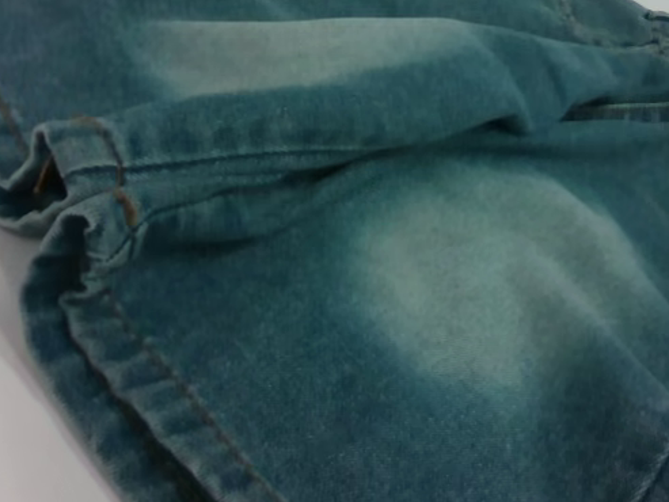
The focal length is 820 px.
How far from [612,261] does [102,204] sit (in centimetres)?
22.4

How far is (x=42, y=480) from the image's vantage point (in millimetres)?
191

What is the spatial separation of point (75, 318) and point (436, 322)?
0.394ft

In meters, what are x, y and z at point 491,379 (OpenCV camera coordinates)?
(0.051, 0.042, 0.272)

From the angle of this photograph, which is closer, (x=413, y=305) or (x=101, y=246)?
(x=101, y=246)

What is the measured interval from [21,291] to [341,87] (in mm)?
115

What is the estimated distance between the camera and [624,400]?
0.282 meters

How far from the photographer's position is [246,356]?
0.235 meters

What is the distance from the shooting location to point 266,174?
246 mm

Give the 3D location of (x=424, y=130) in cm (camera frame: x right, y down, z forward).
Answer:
(3.1, -4.2, 28.6)

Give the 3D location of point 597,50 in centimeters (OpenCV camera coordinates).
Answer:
(13.3, -10.2, 41.8)

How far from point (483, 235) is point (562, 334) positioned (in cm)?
5.0

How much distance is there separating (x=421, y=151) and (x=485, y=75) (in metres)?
0.039

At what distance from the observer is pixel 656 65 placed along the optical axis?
0.442 metres

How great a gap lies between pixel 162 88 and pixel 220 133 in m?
0.082

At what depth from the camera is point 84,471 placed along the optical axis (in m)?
0.197

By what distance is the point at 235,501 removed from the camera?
0.206 m

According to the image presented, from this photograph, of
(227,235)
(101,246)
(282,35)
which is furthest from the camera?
(282,35)

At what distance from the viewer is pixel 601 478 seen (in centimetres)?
25.7

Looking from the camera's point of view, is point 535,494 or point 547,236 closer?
point 535,494

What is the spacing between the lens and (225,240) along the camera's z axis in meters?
0.239

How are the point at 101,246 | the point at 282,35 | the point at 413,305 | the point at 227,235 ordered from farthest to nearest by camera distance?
the point at 282,35
the point at 413,305
the point at 227,235
the point at 101,246

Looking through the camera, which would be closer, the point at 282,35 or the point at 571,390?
the point at 571,390
